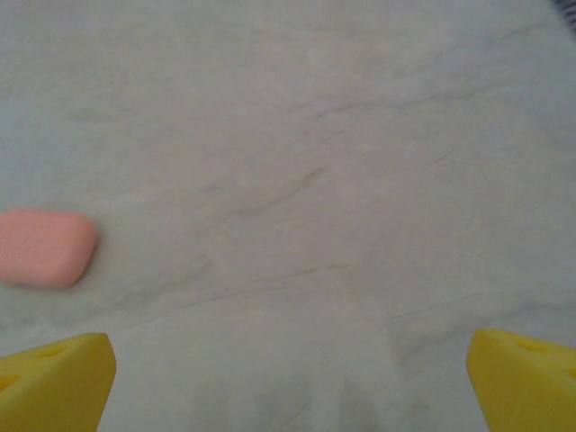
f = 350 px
Estimate depth: the spot at pixel 569,322. Give it in centimetres. Roughly is fine.
20
Depth check: is the spot at pixel 177,131 in front of the spot at pixel 85,229 from the camera's point of view? Answer yes or no.
No
What distance is the spot at pixel 44,147 from the camera at, in centimetres? Roughly is fine.
25
I want to know how far the spot at pixel 72,361 is from the camera. Give it in centimetres. Roughly is fine.
8
The spot at pixel 366,280 — depth, in centimetres? Roughly is fine.
21
how far is the spot at pixel 333,32 from the spot at pixel 569,322 in real life
Give it in centimetres. Roughly is fine.
28
What's the camera depth reading for the spot at pixel 333,32, in centimetres? Roughly is fine.
31
Straight-line distance, the spot at pixel 177,131 to the spot at pixel 44,147, in centimetres? Roughly is fine.
9
